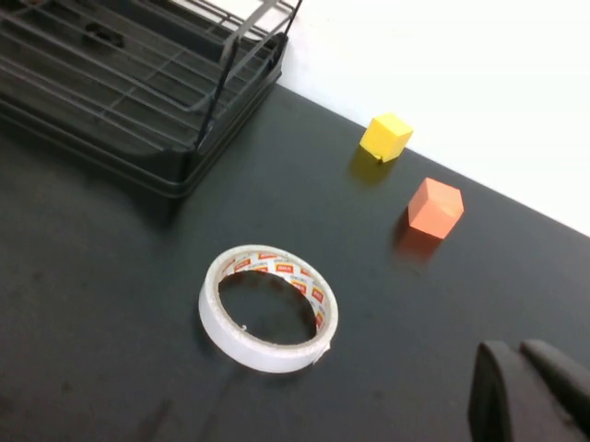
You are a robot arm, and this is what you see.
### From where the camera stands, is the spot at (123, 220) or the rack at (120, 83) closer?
the spot at (123, 220)

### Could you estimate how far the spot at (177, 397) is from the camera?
31.4 cm

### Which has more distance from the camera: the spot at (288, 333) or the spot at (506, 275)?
the spot at (506, 275)

